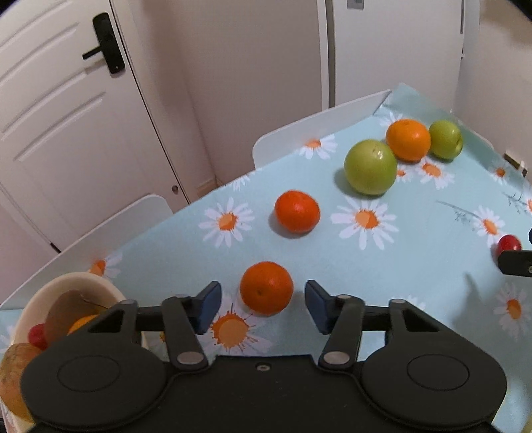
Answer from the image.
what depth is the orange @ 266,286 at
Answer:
0.161 m
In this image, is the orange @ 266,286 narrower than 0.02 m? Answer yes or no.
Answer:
No
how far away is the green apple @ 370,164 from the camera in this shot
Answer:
0.205 m
